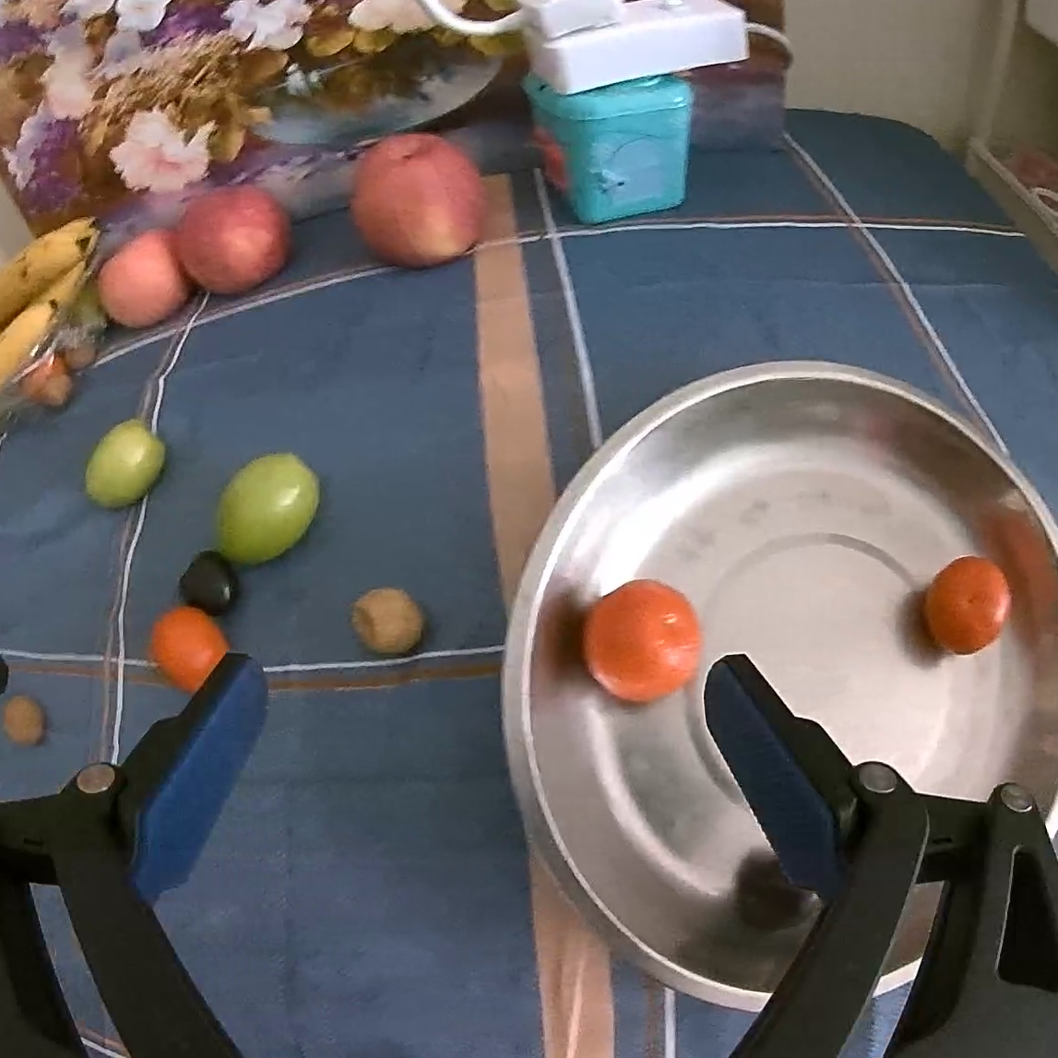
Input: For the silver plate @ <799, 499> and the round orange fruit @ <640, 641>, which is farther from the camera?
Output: the silver plate
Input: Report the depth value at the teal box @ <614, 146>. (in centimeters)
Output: 25.2 centimeters
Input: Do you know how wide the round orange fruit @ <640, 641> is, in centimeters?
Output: 3.8 centimeters
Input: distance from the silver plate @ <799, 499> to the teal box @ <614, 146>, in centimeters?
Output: 20.1 centimeters
